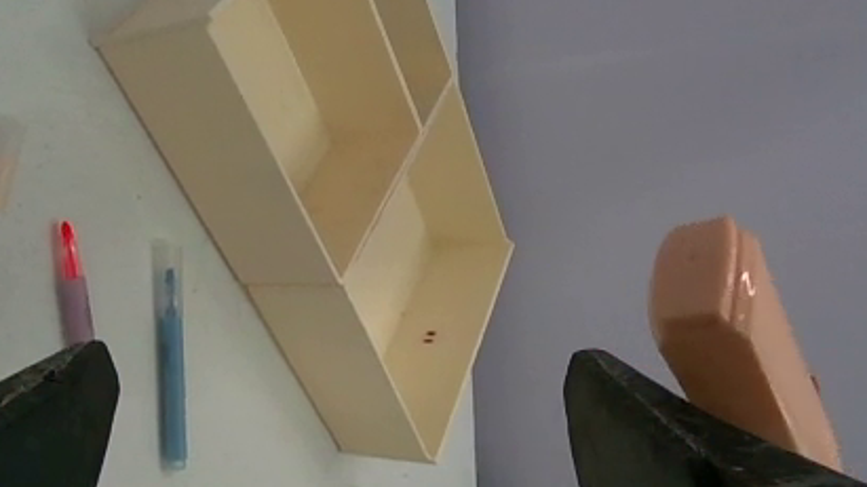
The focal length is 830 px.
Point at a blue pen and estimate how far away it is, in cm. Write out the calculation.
Pixel: (167, 304)
Edge pixels: (166, 243), (173, 468)
Span in the image = √((173 - 166)² + (468 - 243)²) = 225 px
True span ≈ 12.0 cm
Distance from the camera = focal length · true span / span in the image = 830 · 12.0 / 225 = 44.3 cm
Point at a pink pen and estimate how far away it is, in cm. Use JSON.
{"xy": [74, 304], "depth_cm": 38.1}
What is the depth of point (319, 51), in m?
0.536
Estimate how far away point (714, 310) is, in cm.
10.9
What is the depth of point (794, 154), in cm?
72.6
